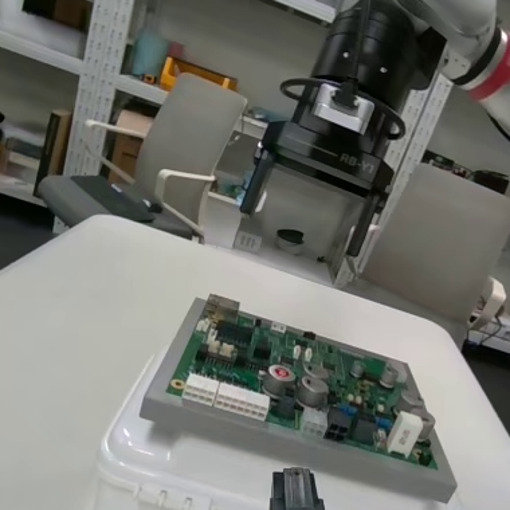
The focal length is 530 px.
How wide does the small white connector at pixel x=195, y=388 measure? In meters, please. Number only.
0.018
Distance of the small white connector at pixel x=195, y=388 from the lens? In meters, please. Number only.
0.309
